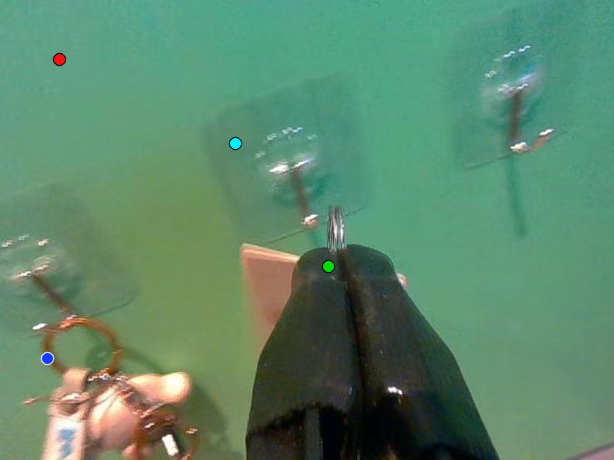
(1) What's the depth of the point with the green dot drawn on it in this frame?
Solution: The point with the green dot drawn on it sits about 8.7 cm away.
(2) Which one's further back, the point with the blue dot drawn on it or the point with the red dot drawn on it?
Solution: the point with the blue dot drawn on it
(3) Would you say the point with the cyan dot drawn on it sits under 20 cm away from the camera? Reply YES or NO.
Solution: YES
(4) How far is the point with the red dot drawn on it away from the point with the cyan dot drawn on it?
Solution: 5.9 cm
